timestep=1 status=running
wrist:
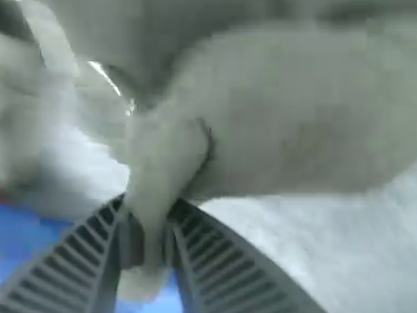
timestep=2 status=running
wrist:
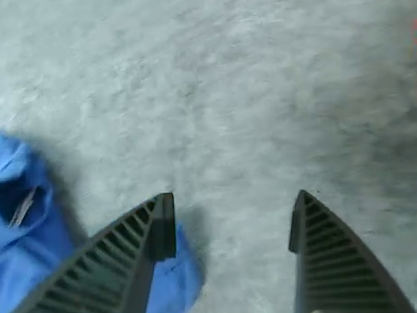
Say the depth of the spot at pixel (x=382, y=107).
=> 245 millimetres
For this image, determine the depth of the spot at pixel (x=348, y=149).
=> 246 millimetres
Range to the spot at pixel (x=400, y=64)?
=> 247 millimetres
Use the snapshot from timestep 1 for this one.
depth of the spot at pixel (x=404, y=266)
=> 203 millimetres
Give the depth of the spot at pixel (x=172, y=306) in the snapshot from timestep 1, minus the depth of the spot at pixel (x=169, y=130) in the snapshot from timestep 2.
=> -82 millimetres
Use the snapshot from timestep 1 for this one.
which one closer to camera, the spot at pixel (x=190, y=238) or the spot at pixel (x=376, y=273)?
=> The spot at pixel (x=190, y=238)
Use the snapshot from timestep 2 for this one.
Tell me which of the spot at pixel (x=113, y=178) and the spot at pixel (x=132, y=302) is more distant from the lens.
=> The spot at pixel (x=113, y=178)
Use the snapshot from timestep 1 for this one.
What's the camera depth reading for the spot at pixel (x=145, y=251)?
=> 123 millimetres
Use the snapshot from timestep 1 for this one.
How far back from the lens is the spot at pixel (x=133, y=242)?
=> 118 millimetres
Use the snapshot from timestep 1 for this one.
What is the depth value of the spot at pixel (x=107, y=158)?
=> 210 millimetres
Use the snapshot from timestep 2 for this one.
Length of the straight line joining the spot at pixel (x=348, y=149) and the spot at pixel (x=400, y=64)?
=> 59 millimetres
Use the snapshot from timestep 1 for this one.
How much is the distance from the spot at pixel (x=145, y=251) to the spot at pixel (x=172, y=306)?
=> 78 millimetres
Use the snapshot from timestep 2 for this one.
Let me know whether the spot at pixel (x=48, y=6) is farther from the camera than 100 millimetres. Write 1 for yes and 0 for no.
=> 1
